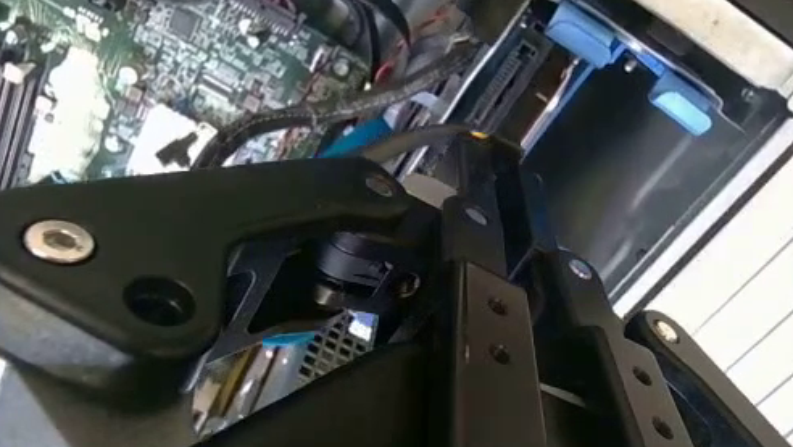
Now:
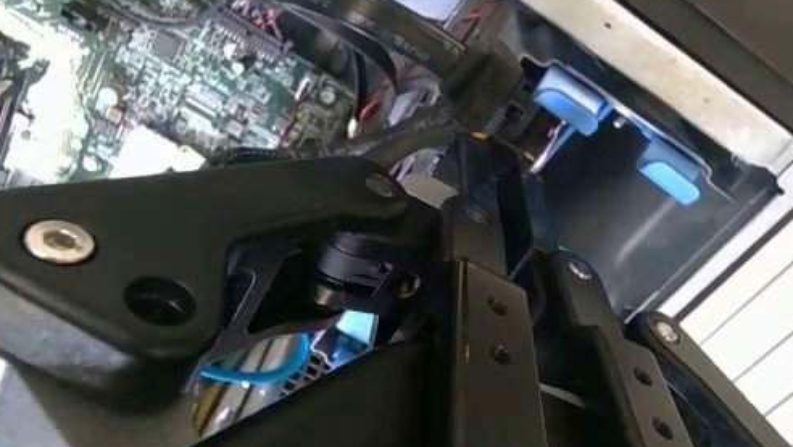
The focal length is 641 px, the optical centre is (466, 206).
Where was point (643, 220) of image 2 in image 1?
[657, 165]
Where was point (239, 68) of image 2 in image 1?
[254, 43]
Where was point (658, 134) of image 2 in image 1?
[669, 67]
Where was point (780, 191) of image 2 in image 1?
[791, 114]
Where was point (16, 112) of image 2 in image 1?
[40, 95]
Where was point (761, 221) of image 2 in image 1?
[773, 146]
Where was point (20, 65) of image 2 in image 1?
[42, 48]
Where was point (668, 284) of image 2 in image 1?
[682, 218]
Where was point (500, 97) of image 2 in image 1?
[515, 16]
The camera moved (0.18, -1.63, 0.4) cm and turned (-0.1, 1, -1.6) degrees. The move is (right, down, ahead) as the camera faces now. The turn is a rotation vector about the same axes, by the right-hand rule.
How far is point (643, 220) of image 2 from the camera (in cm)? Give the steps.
Same point in image 1: (657, 165)
Lens distortion: small
With the camera's turn undone = (657, 165) rotated by (0.1, -1, 1.6) degrees = (646, 169)
Shift in y = 169 − 220 = -51 px
Pixels from centre = 169 − 206 = -37 px
Depth = (focal length × move down − pixels from centre × move ahead) ÷ shift = (641 × (-1.63) − (-37) × 0.4) ÷ (-51) = (-1044.83 − (-14.8)) ÷ (-51) = -1030.03 ÷ (-51) = 20.2 cm
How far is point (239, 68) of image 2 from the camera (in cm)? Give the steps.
Same point in image 1: (254, 43)
Lens distortion: small
With the camera's turn undone = (254, 43) rotated by (0.1, -1, 1.6) degrees = (246, 35)
Shift in y = 35 − 68 = -33 px
Pixels from centre = 35 − 206 = -171 px
Depth = (focal length × move down − pixels from centre × move ahead) ÷ shift = (641 × (-1.63) − (-171) × 0.4) ÷ (-33) = (-1044.83 − (-68.4)) ÷ (-33) = -976.43 ÷ (-33) = 29.6 cm
